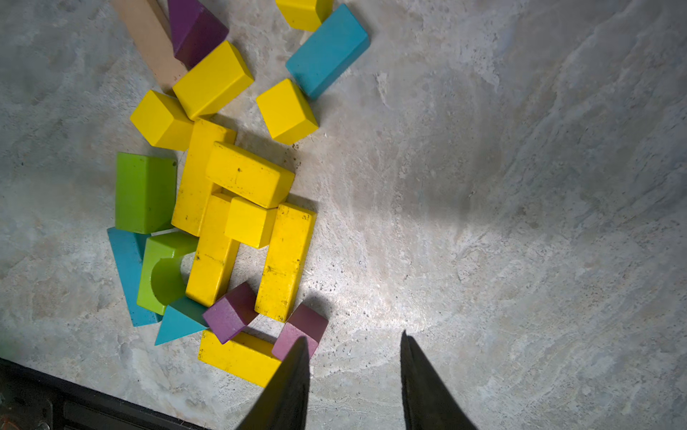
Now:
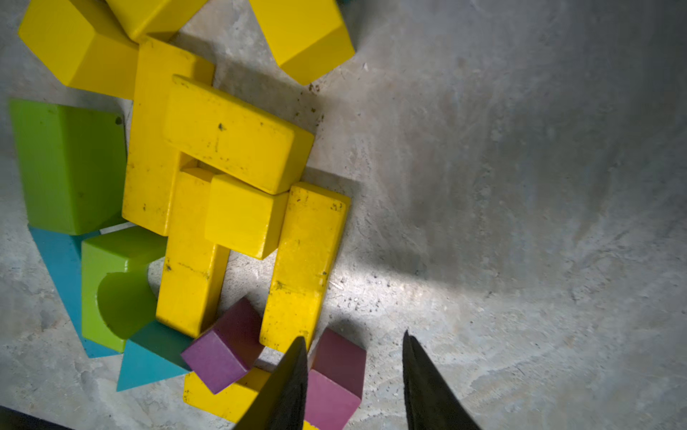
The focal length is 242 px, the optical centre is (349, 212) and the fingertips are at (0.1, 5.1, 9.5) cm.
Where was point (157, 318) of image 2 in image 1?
[186, 294]
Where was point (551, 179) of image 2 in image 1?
[437, 201]
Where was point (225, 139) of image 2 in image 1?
[241, 176]
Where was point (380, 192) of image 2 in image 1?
[335, 209]
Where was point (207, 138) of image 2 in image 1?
[231, 176]
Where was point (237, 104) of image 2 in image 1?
[248, 157]
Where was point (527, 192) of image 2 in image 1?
[423, 209]
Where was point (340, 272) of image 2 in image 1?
[310, 263]
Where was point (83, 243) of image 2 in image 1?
[147, 239]
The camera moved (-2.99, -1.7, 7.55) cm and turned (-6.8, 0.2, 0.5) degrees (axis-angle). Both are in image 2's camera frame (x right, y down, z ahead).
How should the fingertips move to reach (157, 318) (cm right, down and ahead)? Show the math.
Same point in image 1: (186, 294)
Lens distortion: small
Corrected for the turn = (186, 294) rotated by (6.8, -0.2, -0.5) degrees = (191, 265)
Disparity in y = 265 - 318 = -53 px
Pixels from centre = 265 - 212 = 53 px
Depth = (focal length · move down - pixels from centre · move ahead) / disparity = (242 · (-1.7) - 53 · 7.55) / (-53) = (-411.4 - 400.15) / (-53) = -811.55 / (-53) = 15.3 cm
Right of the camera ≈ -12.2 cm
Down from the camera ≈ 6.2 cm
Offset = (right, down, depth) - fingertips = (-12.2, 6.2, 15.3) - (0.1, 5.1, 9.5) = (-12.3, 1.1, 5.8) cm
Between the fingers? no
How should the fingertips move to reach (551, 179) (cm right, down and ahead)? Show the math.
Same point in image 1: (437, 201)
Lens distortion: small
Corrected for the turn = (437, 201) rotated by (6.8, -0.2, -0.5) degrees = (437, 171)
Disparity in x = 437 - 551 = -114 px
Pixels from centre = 437 - 349 = 88 px
Depth = (focal length · move right - pixels from centre · move ahead) / disparity = (242 · (-2.99) - 88 · 7.55) / (-114) = (-723.58 - 664.4) / (-114) = -1387.98 / (-114) = 12.2 cm
Right of the camera = (x - centre x) · depth / focal length = (551 - 349) · 12.2 / 242 = 10.2 cm
Down from the camera = (y - centre y) · depth / focal length = (179 - 212) · 12.2 / 242 = -1.7 cm
Offset = (right, down, depth) - fingertips = (10.2, -1.7, 12.2) - (0.1, 5.1, 9.5) = (10.1, -6.8, 2.7) cm
Between the fingers? no
